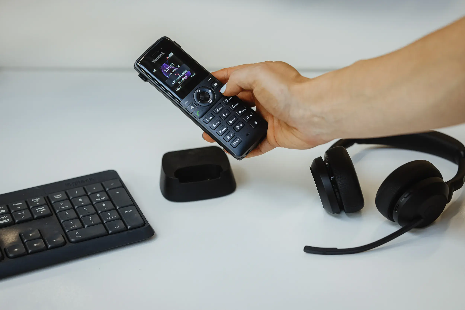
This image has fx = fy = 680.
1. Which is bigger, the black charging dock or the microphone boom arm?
the microphone boom arm
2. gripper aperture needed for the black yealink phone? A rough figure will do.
about 5 cm
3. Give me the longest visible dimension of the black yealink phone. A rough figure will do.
about 15 cm
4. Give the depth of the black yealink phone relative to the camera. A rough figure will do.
about 70 cm
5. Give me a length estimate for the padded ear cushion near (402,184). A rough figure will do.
about 6 cm
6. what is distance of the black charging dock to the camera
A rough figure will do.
about 71 cm
